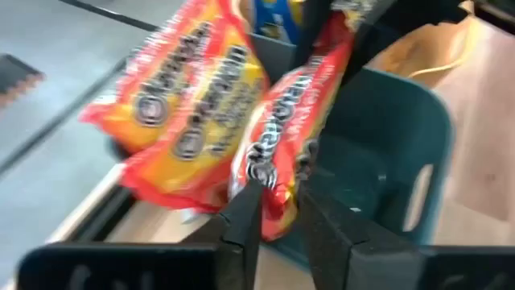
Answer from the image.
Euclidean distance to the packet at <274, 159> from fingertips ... 15 mm
